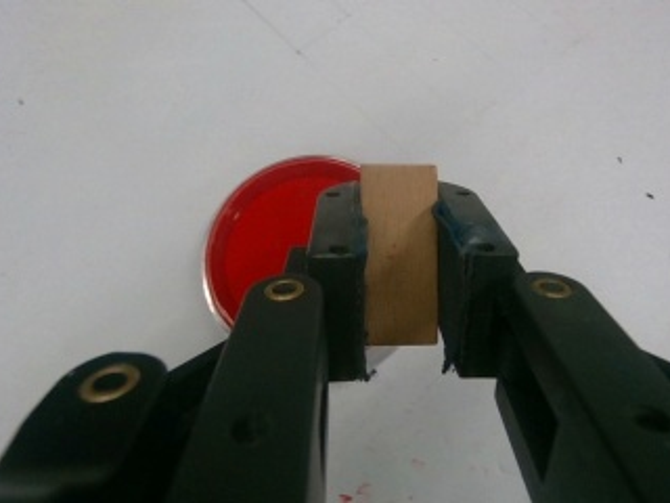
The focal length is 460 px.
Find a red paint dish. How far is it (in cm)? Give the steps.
Position in the image: (260, 225)
Edges: (206, 287), (325, 158)
Apparent size = √((325 - 206)² + (287 - 158)²) = 176 px
Real size ≈ 6.5 cm
Depth = focal length × real size / apparent size = 460 × 6.5 / 176 = 17.0 cm
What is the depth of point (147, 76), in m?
0.207
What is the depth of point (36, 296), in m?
0.180
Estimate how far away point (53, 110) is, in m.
0.205
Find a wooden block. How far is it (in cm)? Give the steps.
Position in the image: (398, 187)
Edges: (398, 166), (398, 344)
Apparent size = 344 - 166 = 178 px
Real size ≈ 3.9 cm
Depth = focal length × real size / apparent size = 460 × 3.9 / 178 = 10.1 cm
